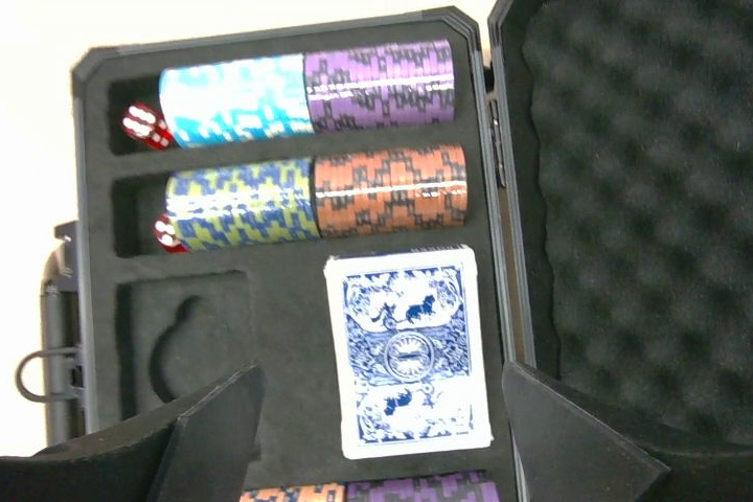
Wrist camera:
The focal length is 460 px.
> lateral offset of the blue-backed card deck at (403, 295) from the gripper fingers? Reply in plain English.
About 0.009 meters to the right.
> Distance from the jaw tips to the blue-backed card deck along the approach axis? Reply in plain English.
Roughly 0.057 meters.
